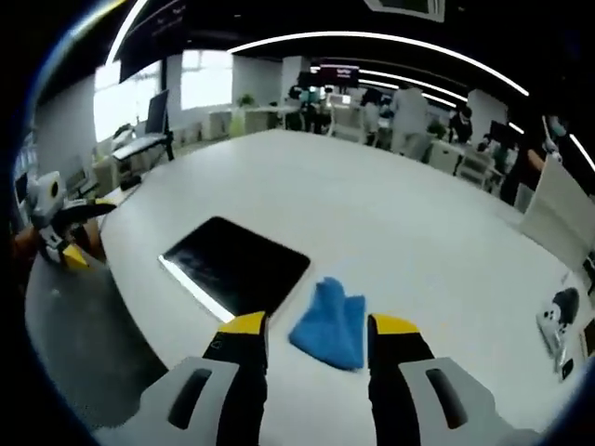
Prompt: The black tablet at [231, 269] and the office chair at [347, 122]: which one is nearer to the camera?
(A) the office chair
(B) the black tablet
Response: B

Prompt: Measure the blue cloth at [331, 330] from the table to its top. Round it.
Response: 3cm.

